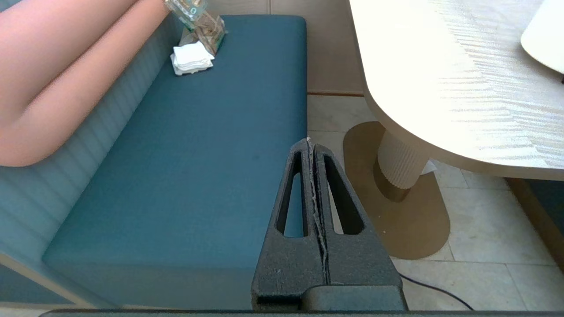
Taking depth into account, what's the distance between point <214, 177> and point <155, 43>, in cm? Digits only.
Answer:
57.8
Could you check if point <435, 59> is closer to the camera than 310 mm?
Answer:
no
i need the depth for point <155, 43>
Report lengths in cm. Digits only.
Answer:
95.1
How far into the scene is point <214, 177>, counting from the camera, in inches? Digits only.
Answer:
26.3
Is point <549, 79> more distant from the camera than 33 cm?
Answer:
yes
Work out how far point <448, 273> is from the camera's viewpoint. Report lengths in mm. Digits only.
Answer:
1004
